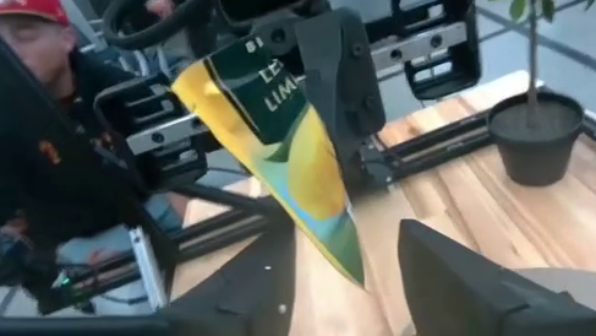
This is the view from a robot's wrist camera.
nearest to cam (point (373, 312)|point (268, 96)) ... point (268, 96)
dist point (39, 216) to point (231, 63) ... 785 millimeters
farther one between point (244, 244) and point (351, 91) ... point (244, 244)
